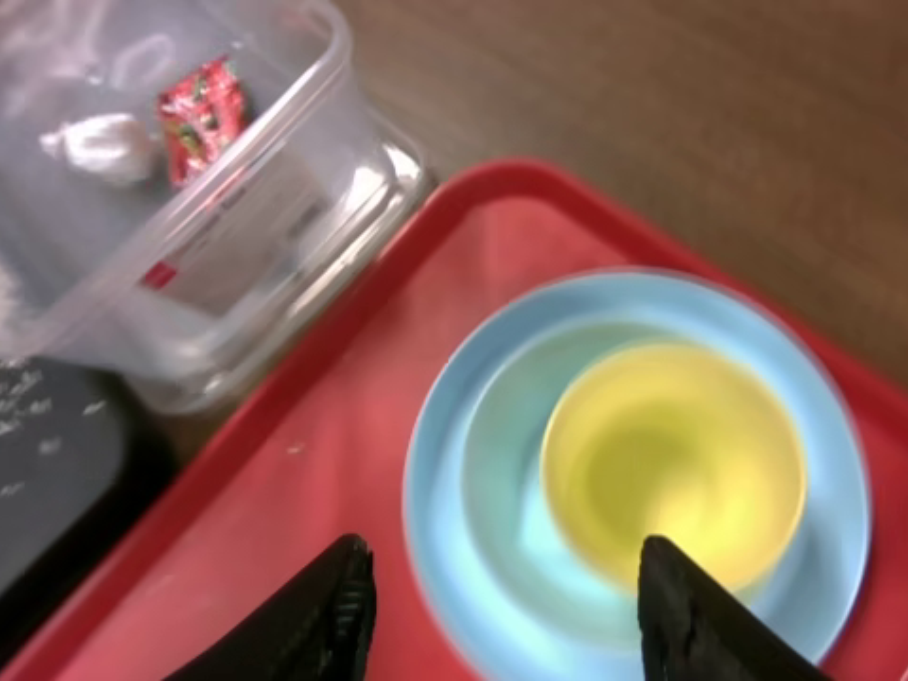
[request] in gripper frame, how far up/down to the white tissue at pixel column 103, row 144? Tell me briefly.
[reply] Go 32 millimeters up.
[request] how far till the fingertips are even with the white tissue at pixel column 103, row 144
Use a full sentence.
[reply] Counting only the direction the gripper points, the white tissue at pixel column 103, row 144 is ahead of the jaw tips by 257 millimeters.
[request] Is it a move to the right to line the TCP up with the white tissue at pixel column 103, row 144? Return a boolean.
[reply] False
